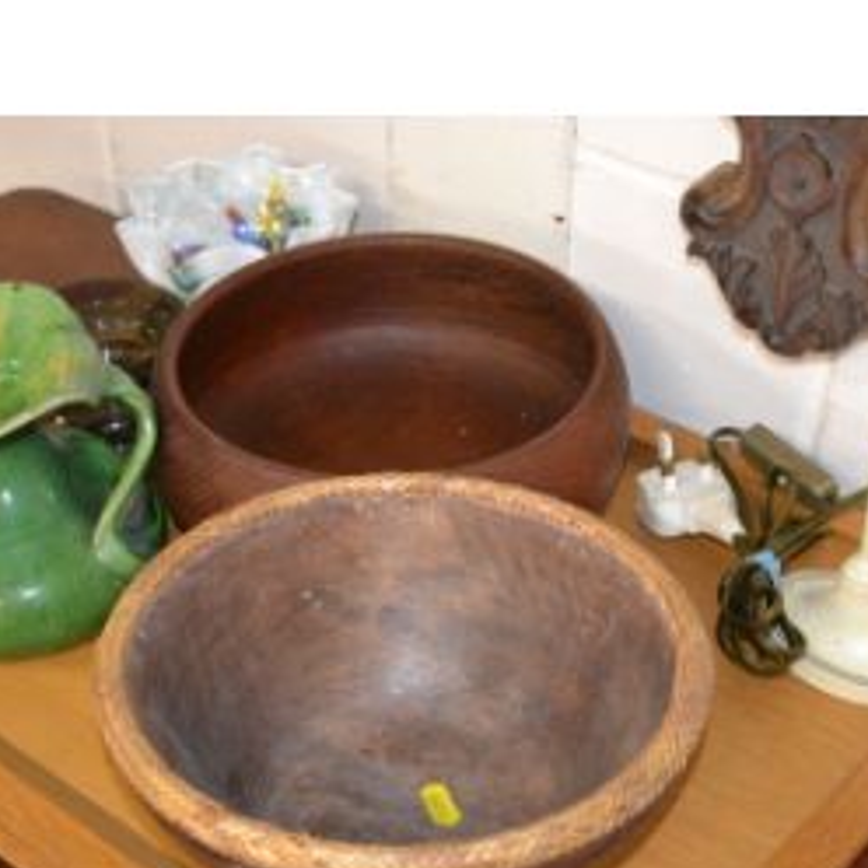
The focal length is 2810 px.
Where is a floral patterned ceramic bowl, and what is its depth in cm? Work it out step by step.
Position in the image: (229, 215)
Edges: (120, 239), (351, 194)
Apparent size = √((351 - 120)² + (239 - 194)²) = 235 px
Actual size ≈ 14.5 cm
Distance from the camera = focal length · actual size / apparent size = 2810 · 14.5 / 235 = 173.4 cm
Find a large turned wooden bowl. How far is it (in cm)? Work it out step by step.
Position in the image: (407, 698)
Edges: (99, 698), (708, 698)
Apparent size = 708 - 99 = 609 px
Actual size ≈ 30.9 cm
Distance from the camera = focal length · actual size / apparent size = 2810 · 30.9 / 609 = 142.6 cm
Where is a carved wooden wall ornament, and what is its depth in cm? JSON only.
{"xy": [810, 229], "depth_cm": 149.8}
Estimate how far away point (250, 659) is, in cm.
143.9
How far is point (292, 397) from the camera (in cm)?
161.4
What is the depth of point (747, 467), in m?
1.60
